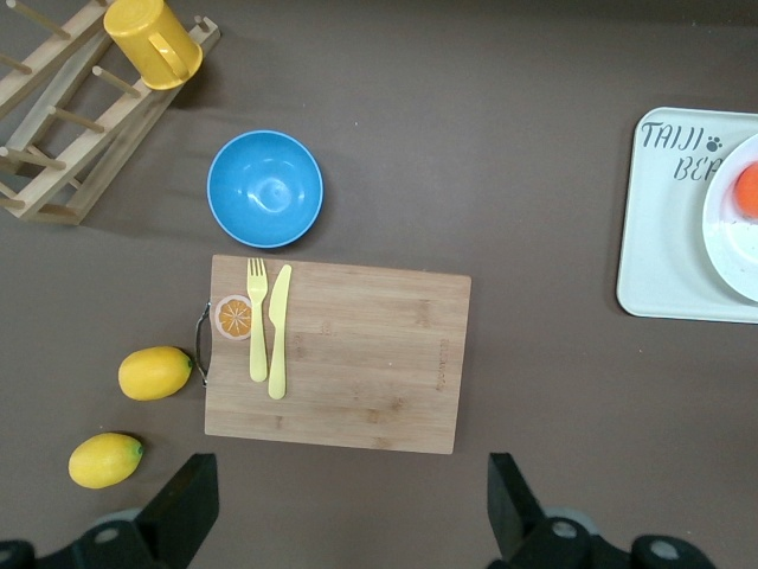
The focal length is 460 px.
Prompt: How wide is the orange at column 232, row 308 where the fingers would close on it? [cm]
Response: I'd put it at 4.6cm.

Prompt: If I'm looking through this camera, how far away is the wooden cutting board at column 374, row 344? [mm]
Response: 593mm, roughly.

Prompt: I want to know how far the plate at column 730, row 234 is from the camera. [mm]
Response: The depth is 601mm.

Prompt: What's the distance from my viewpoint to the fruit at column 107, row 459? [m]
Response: The fruit at column 107, row 459 sits about 0.559m away.

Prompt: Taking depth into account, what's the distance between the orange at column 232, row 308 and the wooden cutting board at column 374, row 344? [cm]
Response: That's roughly 18.7cm.

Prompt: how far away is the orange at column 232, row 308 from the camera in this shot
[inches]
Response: It's roughly 23.0in from the lens.

